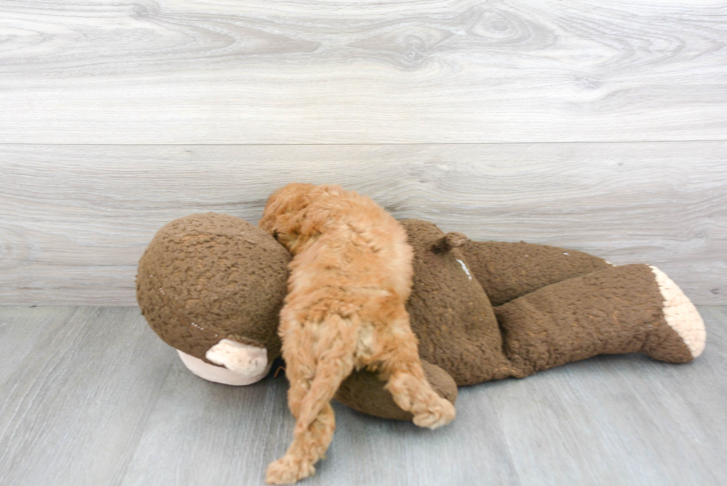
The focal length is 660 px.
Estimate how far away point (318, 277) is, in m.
0.659
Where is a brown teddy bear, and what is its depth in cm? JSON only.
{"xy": [443, 306], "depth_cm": 73.7}
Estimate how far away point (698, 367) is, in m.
0.786
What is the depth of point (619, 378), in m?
0.763
